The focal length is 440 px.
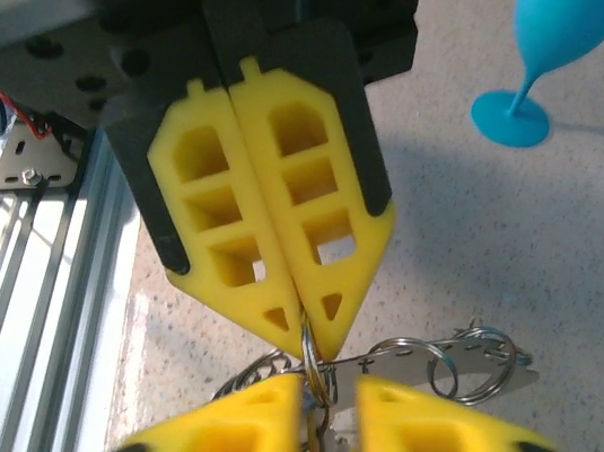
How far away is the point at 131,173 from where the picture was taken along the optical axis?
9.6 centimetres

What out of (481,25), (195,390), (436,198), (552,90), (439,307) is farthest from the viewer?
(481,25)

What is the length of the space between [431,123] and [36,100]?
1.201 feet

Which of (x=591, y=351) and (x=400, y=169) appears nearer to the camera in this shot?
(x=591, y=351)

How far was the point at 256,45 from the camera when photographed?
0.09m

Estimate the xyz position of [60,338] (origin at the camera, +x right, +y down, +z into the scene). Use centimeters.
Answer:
(-16.9, 7.9, 31.4)

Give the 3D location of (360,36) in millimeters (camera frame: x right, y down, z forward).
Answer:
(17, -53, 124)

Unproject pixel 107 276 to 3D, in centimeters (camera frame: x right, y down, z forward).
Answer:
(-14.6, 3.8, 33.9)

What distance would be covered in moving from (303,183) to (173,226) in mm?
30

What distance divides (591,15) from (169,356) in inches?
14.32

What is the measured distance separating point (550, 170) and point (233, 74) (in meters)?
0.37

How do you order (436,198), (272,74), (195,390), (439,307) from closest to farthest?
(272,74)
(195,390)
(439,307)
(436,198)

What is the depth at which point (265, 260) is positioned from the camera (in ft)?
0.32

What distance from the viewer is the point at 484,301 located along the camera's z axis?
1.048ft

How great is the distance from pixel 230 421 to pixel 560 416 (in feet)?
0.95

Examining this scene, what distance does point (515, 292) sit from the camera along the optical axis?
1.059 ft

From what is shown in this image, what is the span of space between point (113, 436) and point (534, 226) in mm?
344

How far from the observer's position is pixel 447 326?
31.0 centimetres

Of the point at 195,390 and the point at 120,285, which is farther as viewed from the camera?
the point at 120,285

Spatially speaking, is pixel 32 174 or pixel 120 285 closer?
pixel 120 285

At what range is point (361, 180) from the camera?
0.306 feet

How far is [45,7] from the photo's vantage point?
0.09 metres

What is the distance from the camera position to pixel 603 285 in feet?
1.06
